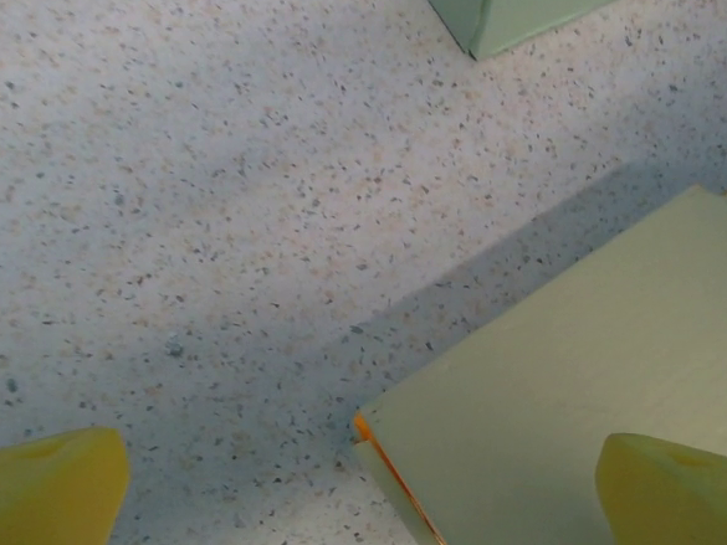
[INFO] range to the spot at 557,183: 21.5 cm
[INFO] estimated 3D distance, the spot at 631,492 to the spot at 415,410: 6.8 cm
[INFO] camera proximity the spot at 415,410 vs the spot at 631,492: The spot at 631,492
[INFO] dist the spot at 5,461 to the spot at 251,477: 11.3 cm
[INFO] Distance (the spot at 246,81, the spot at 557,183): 15.0 cm
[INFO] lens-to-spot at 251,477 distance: 17.6 cm
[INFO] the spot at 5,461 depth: 7.4 cm
